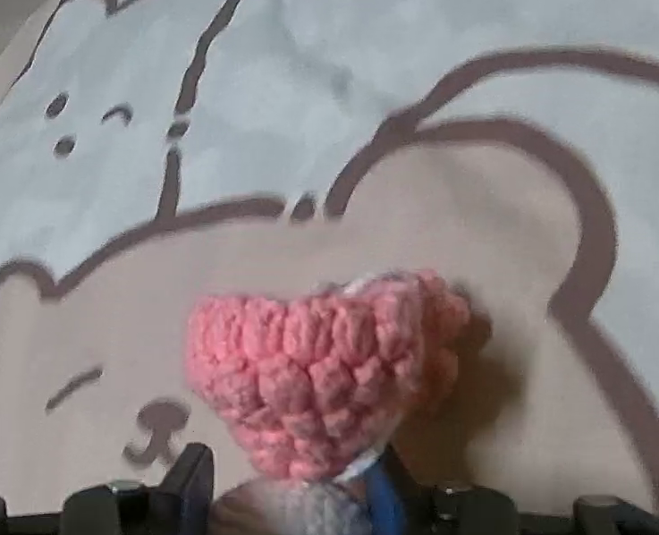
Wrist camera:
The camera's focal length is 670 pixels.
Tell me which of pixel column 394, row 117 and the crochet doll at column 316, row 380 sits nearer to the lens. crochet doll at column 316, row 380
What's the range from the camera to pixel column 154, row 353, in centimeters? Number only. 25.0
which of pixel column 521, row 292 and pixel column 258, row 231 does the camera see from farther away pixel column 258, row 231
What's the length of the vector from pixel column 326, row 332 to the crochet doll at column 316, row 380, in centimeters? Number only. 0.9
Please give distance of pixel column 82, row 62 from pixel column 394, row 117. (in centimeters) Number only. 26.1
Which is farther from the spot the photo was taken from, pixel column 326, row 332 or pixel column 265, row 1? pixel column 265, row 1
